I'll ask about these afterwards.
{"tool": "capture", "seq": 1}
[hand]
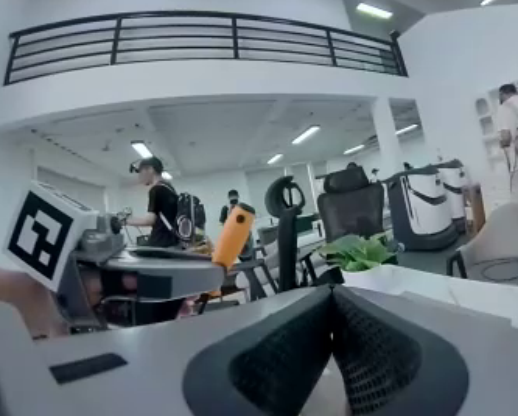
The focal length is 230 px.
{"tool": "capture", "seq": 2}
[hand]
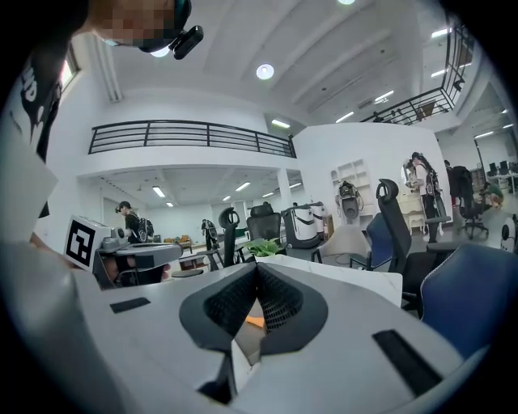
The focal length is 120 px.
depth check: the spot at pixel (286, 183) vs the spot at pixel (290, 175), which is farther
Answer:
The spot at pixel (290, 175), it's more distant.
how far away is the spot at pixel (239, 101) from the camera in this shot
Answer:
Depth: 343 cm.
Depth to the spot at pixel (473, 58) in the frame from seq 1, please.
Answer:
Roughly 186 cm.
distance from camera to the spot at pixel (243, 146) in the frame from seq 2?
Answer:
Estimated at 341 cm.
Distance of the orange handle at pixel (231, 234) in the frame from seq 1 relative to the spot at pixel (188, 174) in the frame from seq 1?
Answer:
Estimated: 660 cm.
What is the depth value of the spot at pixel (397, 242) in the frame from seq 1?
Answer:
The spot at pixel (397, 242) in the frame from seq 1 sits about 277 cm away.
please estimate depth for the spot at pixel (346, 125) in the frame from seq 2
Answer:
Somewhere near 248 cm.
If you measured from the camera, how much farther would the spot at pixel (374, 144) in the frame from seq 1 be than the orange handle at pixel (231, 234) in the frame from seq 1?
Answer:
527 cm, approximately.
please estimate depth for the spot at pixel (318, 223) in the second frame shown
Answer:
The camera is 301 cm from the spot at pixel (318, 223) in the second frame shown.
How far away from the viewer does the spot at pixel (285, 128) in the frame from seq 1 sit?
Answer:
About 473 cm from the camera.
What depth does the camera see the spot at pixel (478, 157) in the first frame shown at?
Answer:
About 219 cm from the camera.
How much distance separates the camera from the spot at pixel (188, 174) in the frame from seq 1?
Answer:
About 652 cm.
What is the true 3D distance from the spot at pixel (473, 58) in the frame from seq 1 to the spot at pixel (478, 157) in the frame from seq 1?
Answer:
Approximately 146 cm.
